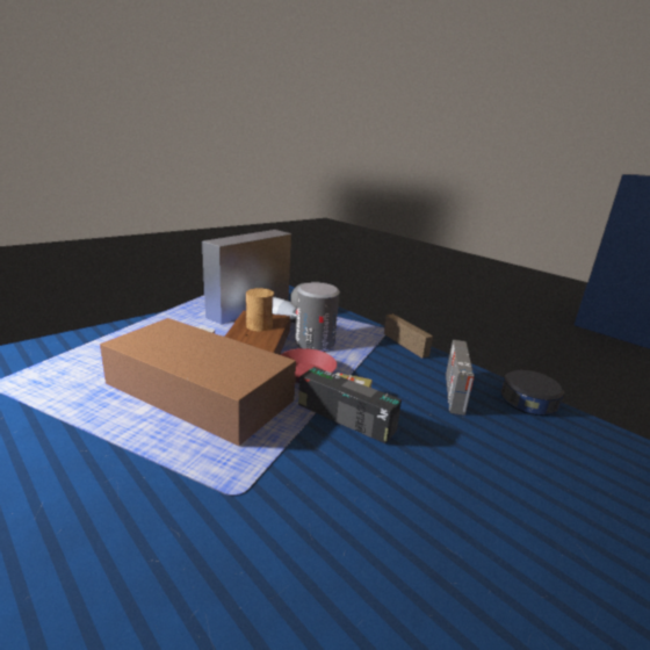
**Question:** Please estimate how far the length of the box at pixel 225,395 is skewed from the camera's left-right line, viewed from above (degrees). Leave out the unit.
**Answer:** 29

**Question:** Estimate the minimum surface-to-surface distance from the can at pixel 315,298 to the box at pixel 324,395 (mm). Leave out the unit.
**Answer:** 140

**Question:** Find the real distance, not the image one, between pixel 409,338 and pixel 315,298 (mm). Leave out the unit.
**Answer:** 202

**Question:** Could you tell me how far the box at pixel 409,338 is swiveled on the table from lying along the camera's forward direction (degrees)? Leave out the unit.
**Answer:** 32

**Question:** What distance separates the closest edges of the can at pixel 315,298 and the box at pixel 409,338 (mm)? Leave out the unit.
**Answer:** 116

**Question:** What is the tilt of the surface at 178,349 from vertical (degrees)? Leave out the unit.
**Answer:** 90

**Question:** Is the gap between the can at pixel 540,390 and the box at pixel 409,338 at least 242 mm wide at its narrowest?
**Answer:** nope

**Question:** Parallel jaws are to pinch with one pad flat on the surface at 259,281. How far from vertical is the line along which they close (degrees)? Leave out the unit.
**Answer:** 90

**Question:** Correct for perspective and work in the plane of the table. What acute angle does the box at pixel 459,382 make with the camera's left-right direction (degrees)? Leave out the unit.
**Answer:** 78

